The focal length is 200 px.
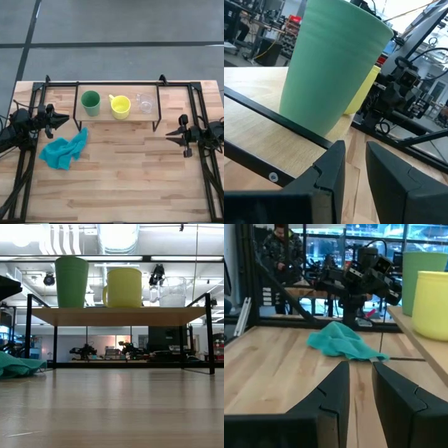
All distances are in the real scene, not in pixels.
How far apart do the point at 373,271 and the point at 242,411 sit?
1.502ft

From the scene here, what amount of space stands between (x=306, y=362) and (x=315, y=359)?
2.8 cm

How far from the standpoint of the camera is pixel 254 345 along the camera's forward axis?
609 mm

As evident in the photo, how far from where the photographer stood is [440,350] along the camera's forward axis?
0.249 meters

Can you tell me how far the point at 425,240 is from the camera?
4.094 metres

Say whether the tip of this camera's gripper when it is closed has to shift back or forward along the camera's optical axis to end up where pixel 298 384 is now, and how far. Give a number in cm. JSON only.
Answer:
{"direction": "forward", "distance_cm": 31.7}

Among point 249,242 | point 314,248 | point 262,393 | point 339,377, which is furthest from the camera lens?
point 314,248

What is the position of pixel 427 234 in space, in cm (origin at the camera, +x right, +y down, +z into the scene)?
(188.4, -209.9, 405.7)

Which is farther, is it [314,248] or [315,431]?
[314,248]

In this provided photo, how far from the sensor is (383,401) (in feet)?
0.288

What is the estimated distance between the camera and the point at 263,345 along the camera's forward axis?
2.005 feet

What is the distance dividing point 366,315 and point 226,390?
0.565 metres

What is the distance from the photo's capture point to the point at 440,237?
156.76 inches

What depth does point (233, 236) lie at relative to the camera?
3648mm

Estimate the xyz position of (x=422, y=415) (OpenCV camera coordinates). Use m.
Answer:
(0.025, 0.023, 0.057)

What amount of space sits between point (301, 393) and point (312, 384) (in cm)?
3.5

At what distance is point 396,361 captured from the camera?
53.9 centimetres

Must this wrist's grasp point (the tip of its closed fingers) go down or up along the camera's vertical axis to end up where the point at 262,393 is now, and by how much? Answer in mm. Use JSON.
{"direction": "down", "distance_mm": 92}

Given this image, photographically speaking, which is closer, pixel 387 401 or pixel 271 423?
pixel 271 423

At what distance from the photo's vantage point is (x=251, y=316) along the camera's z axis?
0.766 metres

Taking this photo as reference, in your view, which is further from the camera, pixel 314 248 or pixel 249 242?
pixel 314 248

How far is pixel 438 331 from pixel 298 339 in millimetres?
473

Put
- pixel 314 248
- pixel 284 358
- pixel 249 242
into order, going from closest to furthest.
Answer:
pixel 284 358 → pixel 249 242 → pixel 314 248

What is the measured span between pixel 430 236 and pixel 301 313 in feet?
14.299

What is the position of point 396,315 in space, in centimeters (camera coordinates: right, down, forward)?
(12.7, -4.3, 41.6)

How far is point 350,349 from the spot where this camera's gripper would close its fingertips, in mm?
432

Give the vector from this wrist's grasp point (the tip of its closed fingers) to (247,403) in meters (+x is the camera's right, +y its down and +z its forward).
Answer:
(-0.173, 0.102, 0.259)
